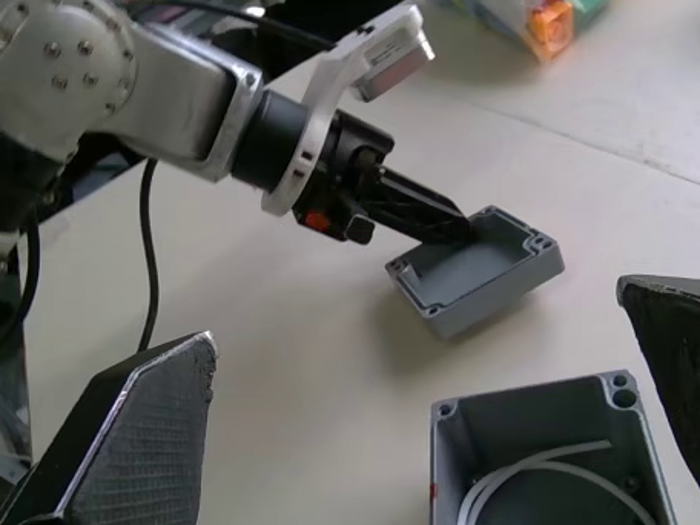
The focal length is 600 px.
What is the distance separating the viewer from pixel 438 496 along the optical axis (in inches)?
7.84

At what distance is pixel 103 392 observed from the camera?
75 mm

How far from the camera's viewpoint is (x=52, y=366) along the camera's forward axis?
1.472 ft

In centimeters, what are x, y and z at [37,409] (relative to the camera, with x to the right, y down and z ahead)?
(-21.8, 10.3, 42.0)

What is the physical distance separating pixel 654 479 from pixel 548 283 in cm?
14.4

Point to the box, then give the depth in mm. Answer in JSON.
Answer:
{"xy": [559, 484], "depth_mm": 204}

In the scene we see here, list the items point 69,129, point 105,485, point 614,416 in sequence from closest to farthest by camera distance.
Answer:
point 105,485
point 614,416
point 69,129

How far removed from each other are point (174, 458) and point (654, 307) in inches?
2.91

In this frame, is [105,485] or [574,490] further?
[574,490]

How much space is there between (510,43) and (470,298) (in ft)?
1.042

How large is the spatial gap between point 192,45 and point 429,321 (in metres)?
0.168

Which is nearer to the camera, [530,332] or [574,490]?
[574,490]

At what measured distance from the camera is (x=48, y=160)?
0.854ft

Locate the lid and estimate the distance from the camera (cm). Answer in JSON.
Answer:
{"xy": [481, 267], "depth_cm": 31.2}

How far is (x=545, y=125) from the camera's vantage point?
418 mm

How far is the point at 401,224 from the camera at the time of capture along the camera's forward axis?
328 mm

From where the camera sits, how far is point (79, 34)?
23.9 cm

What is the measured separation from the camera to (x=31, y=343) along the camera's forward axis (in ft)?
1.581

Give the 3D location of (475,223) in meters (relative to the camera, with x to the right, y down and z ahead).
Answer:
(0.070, -0.022, 0.337)
